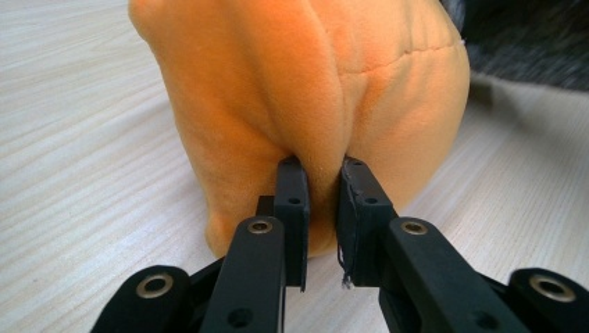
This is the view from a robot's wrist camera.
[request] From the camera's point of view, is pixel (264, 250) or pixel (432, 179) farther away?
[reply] It would be pixel (432, 179).
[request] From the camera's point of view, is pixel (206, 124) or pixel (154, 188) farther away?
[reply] It would be pixel (154, 188).
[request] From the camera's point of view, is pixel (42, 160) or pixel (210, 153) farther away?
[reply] It would be pixel (42, 160).
